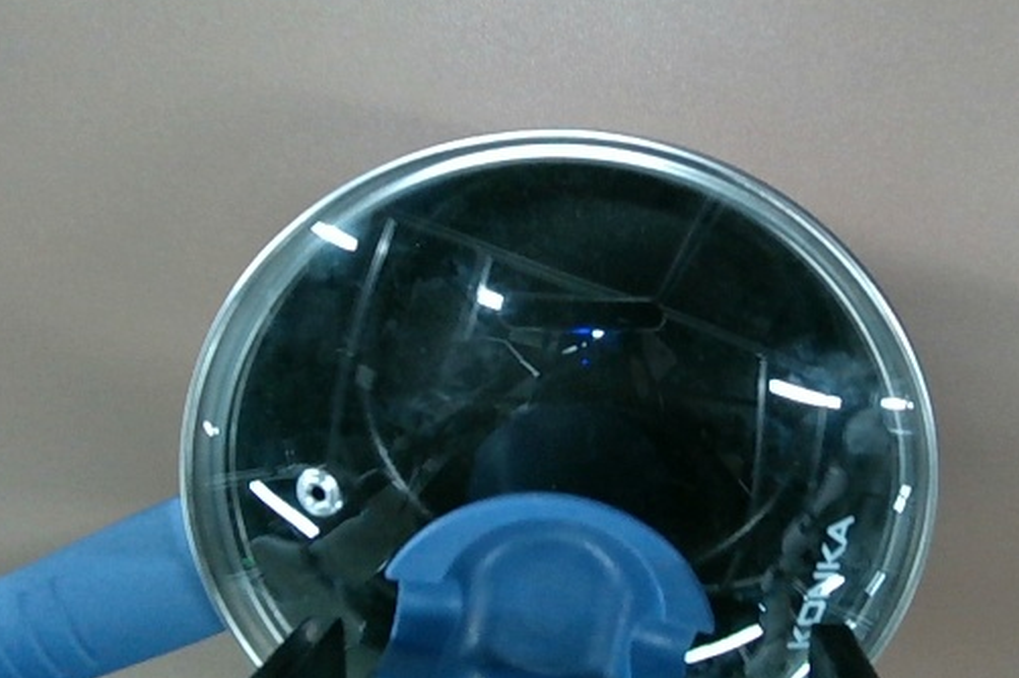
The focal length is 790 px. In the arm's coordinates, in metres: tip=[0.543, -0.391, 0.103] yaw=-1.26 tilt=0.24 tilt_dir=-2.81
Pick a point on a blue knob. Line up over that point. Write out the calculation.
Blue knob: at (542, 634)
Going straight down, the gripper lands at: (580, 637)
Offset right in the image ~ -0.005 m
Offset up in the image ~ 0.013 m
Image right, in the arm's axes = (cos(yaw), sin(yaw)) = (cos(-1.26), sin(-1.26)) = (0.306, -0.952)
Image up, in the arm's axes = (-sin(yaw), cos(yaw)) = (0.952, 0.306)
Move = offset right * image right + offset up * image up = -0.005 * (0.306, -0.952) + 0.013 * (0.952, 0.306) = (0.011, 0.009) m
Goal = tip + move = (0.543, -0.391) + (0.011, 0.009) = (0.554, -0.382) m
Length of the move = sqrt(0.011**2 + 0.009**2) = 0.014 m
Already lined up (within 0.02 m)? 0.014 < 0.02, so yes
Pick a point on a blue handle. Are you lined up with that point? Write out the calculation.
Blue handle: at (78, 605)
Going straight down, the gripper lands at: (580, 637)
Offset right in the image ~ -0.123 m
Offset up in the image ~ -0.008 m, ignoring height (the point only appears above the landing spot because of the viewpoint)
Image right, in the arm's axes = (cos(yaw), sin(yaw)) = (cos(-1.26), sin(-1.26)) = (0.306, -0.952)
Image up, in the arm's axes = (-sin(yaw), cos(yaw)) = (0.952, 0.306)
Move = offset right * image right + offset up * image up = -0.123 * (0.306, -0.952) + (-0.008) * (0.952, 0.306) = (-0.045, 0.115) m
Goal = tip + move = (0.543, -0.391) + (-0.045, 0.115) = (0.498, -0.276) m
Length of the move = sqrt((-0.045)**2 + 0.115**2) = 0.123 m
Lined up (within 0.02 m)? 0.123 >= 0.02, so no
